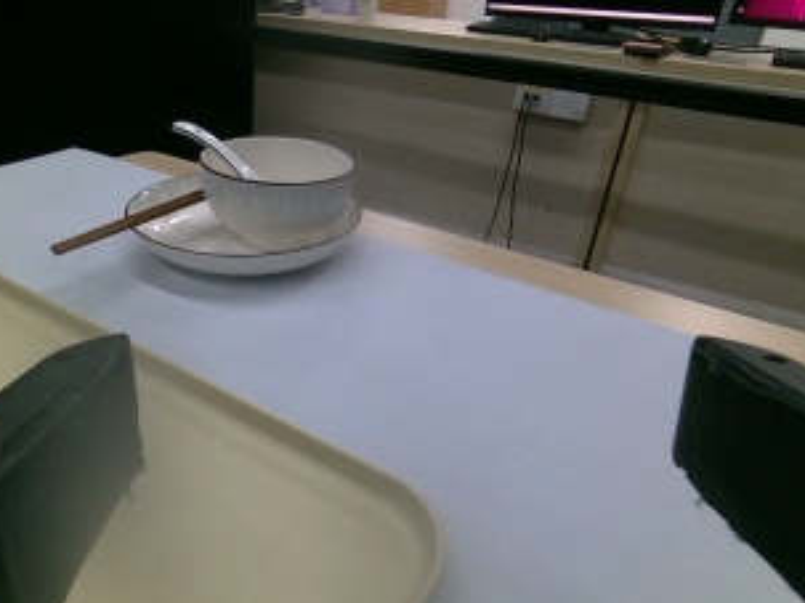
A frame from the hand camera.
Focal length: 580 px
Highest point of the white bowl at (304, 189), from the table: 7 centimeters
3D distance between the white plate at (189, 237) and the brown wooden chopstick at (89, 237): 7 centimeters
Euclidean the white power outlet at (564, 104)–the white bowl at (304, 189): 123 centimeters
